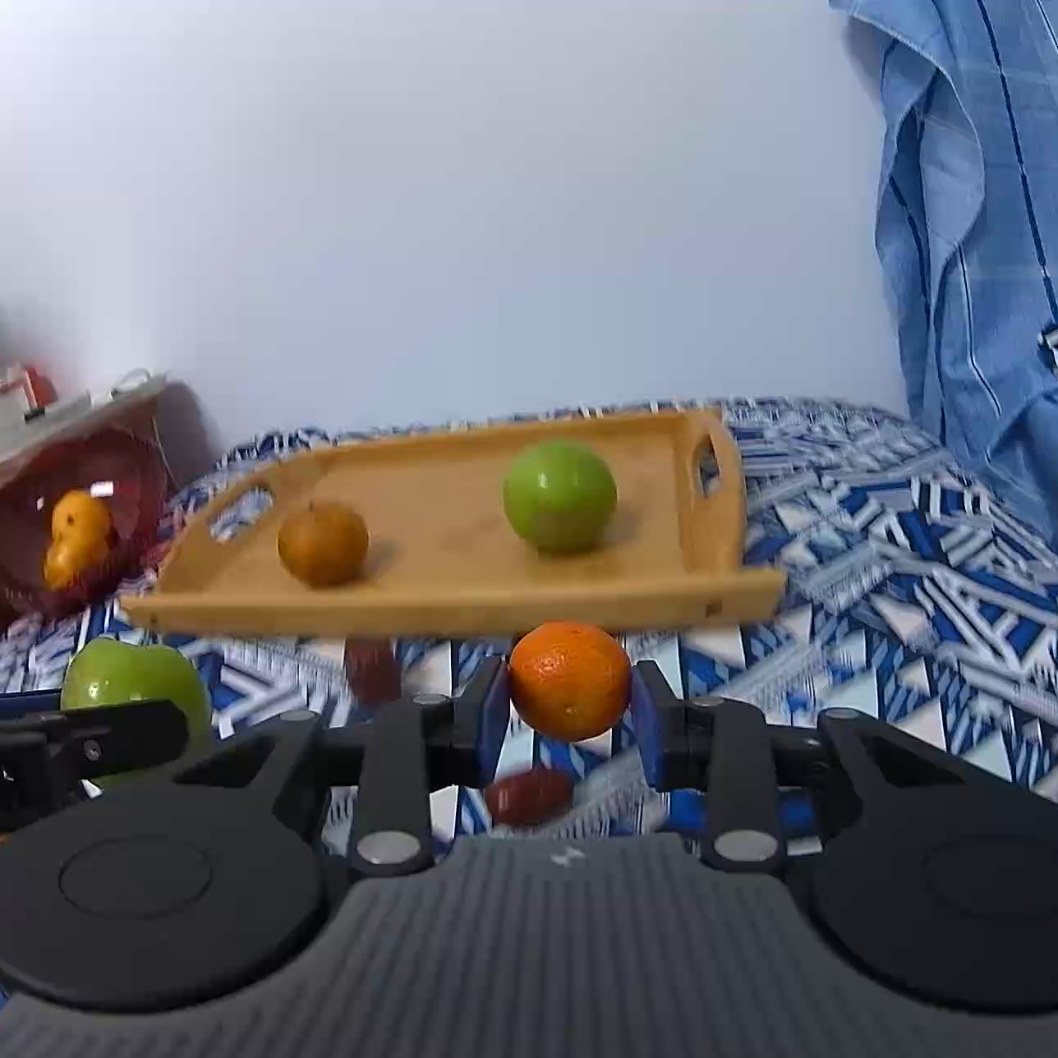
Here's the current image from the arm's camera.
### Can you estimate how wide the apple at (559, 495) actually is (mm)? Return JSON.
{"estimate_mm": 60}

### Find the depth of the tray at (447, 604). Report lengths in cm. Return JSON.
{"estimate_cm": 27.2}

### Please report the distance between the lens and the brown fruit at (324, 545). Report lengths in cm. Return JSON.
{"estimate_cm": 31.0}

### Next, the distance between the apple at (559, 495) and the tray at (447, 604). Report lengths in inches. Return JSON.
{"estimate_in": 3.1}

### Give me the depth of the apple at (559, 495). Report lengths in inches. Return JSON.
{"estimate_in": 12.0}

